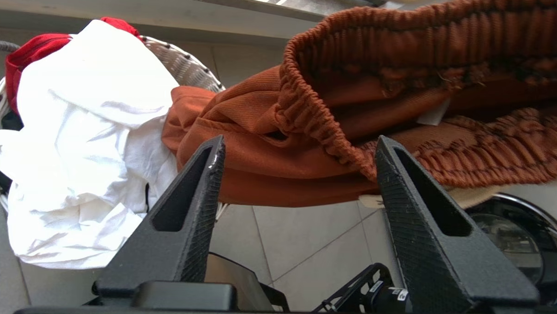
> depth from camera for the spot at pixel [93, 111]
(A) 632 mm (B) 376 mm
(B) 376 mm
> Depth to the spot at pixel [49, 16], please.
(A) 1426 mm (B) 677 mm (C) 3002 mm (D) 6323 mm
(B) 677 mm
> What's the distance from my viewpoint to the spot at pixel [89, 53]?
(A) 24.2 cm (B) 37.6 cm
(B) 37.6 cm
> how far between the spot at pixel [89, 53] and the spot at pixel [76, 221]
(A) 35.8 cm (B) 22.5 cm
(B) 22.5 cm
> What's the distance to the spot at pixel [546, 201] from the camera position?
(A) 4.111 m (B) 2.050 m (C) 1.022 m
(C) 1.022 m
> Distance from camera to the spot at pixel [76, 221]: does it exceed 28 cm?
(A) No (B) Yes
(B) Yes
